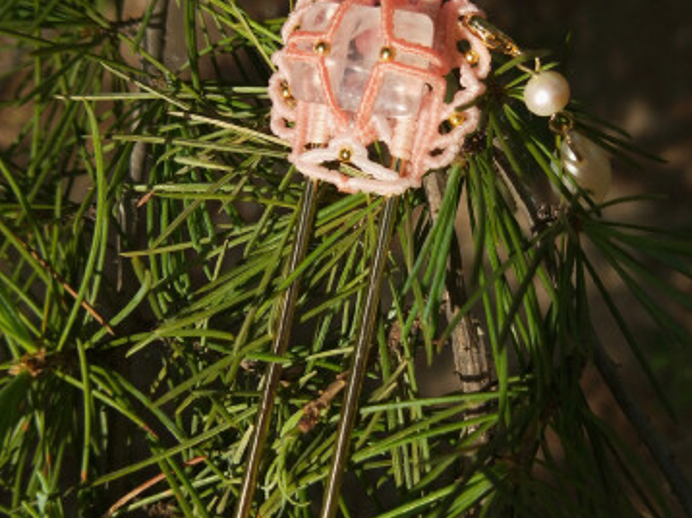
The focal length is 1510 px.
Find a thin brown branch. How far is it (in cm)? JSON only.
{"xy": [455, 300], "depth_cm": 24.1}
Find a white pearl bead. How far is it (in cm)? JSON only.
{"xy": [586, 165], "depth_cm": 21.5}
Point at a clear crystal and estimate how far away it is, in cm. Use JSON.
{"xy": [362, 58], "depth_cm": 21.5}
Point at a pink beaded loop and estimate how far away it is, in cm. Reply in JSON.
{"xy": [381, 55], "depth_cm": 21.2}
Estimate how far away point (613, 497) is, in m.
0.215
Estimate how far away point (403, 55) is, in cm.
21.3
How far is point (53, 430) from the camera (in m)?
0.239
